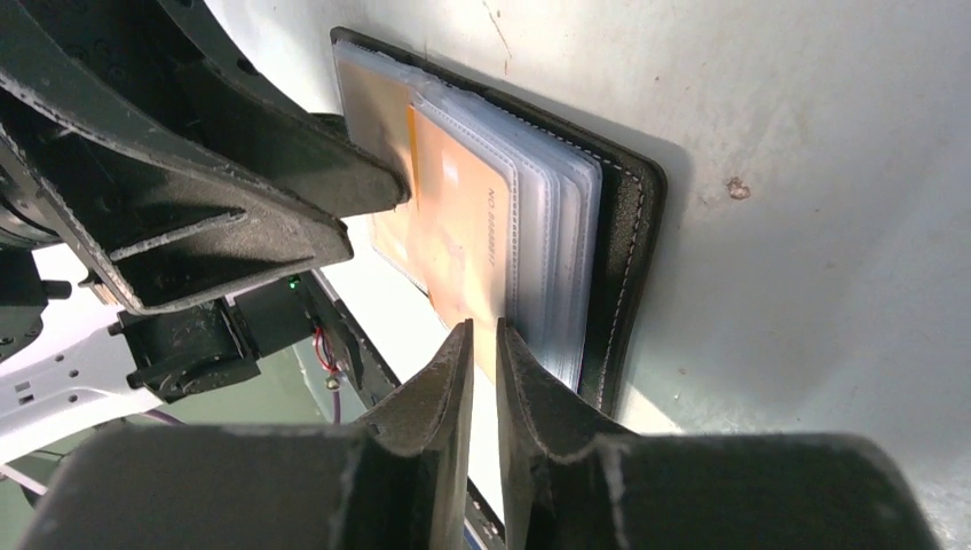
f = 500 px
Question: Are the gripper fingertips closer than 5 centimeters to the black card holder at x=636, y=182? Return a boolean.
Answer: false

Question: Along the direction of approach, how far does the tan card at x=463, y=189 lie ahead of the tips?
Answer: about 2.5 centimeters

